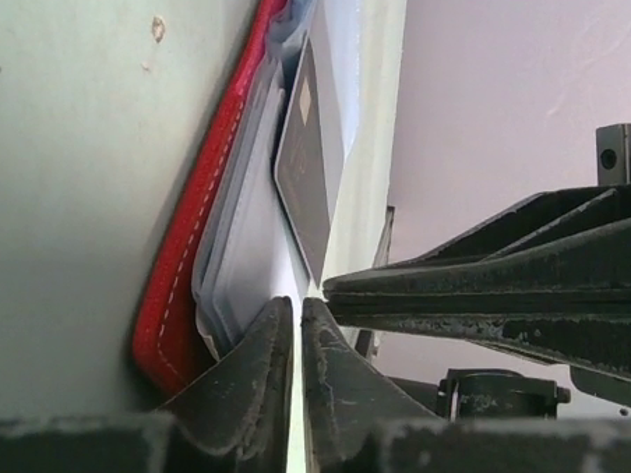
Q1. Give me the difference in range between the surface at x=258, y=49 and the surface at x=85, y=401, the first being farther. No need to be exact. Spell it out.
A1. five centimetres

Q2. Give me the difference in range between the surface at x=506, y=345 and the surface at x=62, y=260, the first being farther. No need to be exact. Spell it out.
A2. six centimetres

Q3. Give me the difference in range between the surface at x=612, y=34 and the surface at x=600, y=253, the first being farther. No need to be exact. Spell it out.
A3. forty-eight centimetres

